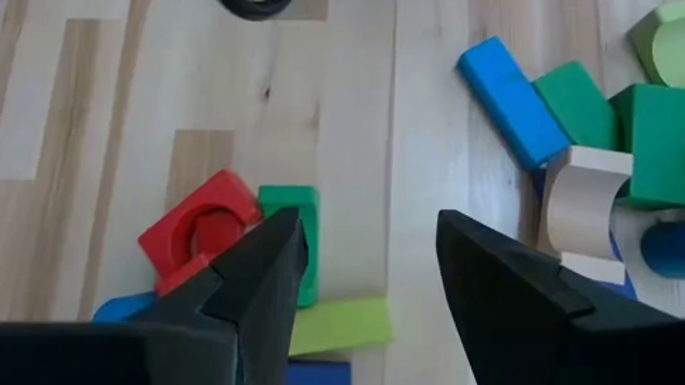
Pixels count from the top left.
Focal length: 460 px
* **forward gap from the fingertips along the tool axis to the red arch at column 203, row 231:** 12 centimetres
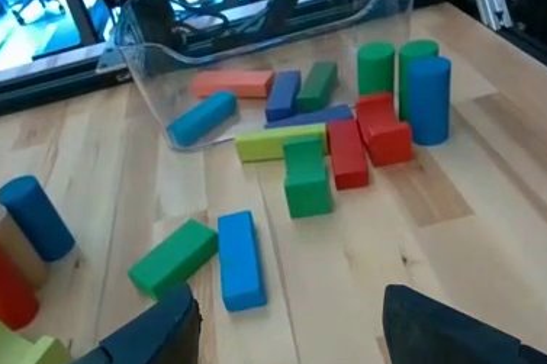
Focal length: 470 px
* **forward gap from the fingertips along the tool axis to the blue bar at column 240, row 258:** 18 centimetres
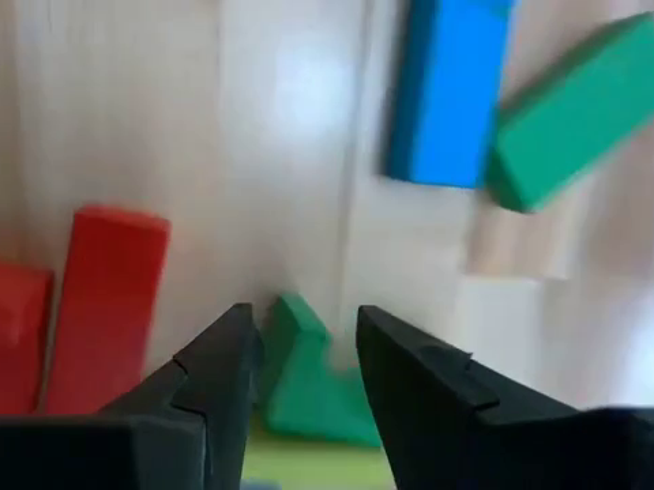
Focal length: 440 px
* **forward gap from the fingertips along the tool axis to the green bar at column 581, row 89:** 4 centimetres
